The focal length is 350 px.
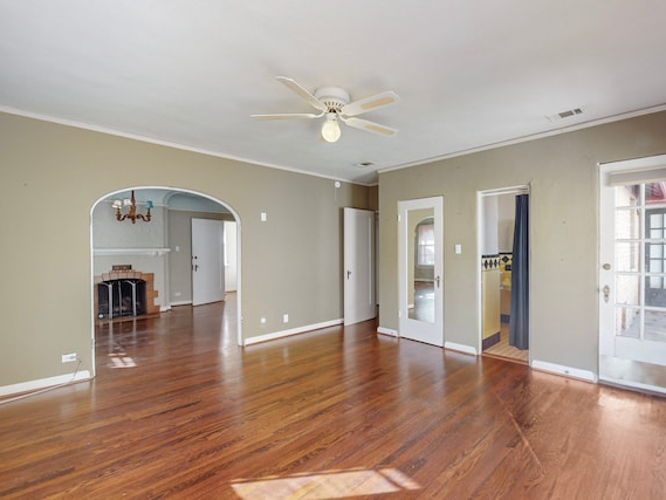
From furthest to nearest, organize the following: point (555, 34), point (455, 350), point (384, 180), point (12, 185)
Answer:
point (384, 180) → point (455, 350) → point (12, 185) → point (555, 34)

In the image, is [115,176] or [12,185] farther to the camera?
[115,176]

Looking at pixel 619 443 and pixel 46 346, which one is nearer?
pixel 619 443

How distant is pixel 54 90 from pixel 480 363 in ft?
16.1

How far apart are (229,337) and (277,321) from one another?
771 mm

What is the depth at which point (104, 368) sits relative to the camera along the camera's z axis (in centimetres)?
388

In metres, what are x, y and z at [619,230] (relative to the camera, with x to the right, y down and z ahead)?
(2.80, -0.20, 3.48)

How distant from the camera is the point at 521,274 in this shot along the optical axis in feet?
15.0

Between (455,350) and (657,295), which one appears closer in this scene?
(657,295)

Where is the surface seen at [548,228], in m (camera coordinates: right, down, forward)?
(2.34, -0.23, 3.85)

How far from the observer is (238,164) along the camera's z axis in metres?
4.76

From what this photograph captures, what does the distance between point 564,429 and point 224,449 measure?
247cm

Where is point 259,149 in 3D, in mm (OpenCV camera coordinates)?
(-928, -1265, 4362)

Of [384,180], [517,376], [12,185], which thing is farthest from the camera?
[384,180]

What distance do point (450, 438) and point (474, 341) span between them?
2.20 m

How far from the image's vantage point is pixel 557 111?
10.7 ft

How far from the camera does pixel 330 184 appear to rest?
5.97m

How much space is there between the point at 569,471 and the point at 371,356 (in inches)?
94.7

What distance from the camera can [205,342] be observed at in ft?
16.4

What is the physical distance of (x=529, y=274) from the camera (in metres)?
4.03

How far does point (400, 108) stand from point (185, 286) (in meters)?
6.76

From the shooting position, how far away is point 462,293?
456 cm

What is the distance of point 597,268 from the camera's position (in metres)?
3.55
